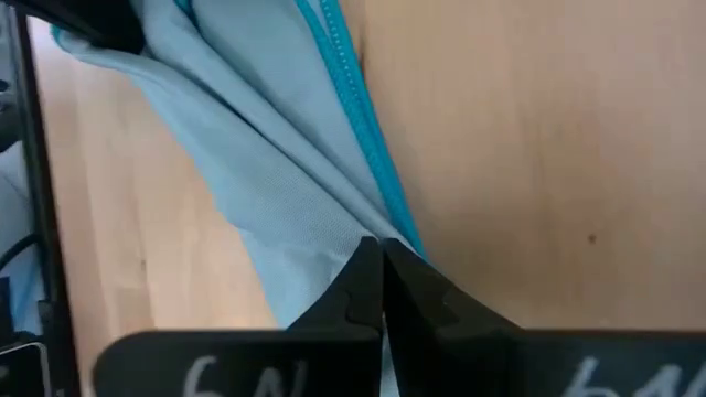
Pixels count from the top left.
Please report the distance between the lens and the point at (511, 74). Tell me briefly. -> The point at (511, 74) sits 9.7 centimeters from the camera.
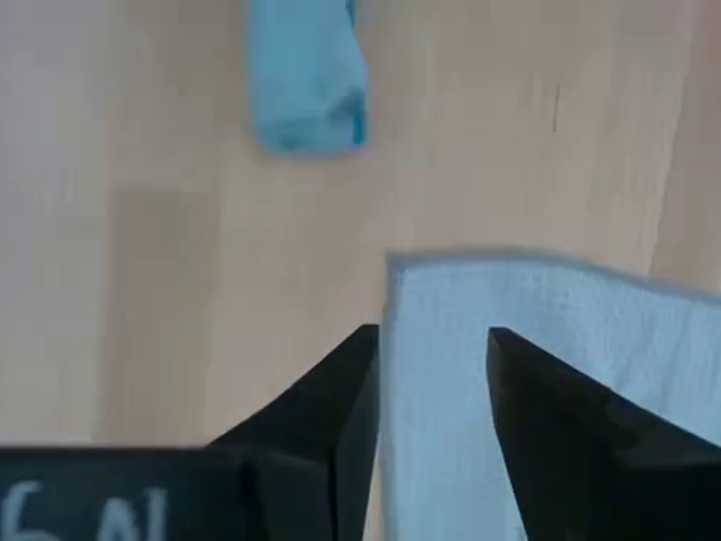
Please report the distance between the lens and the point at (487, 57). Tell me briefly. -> The point at (487, 57) sits 24.2 centimeters from the camera.
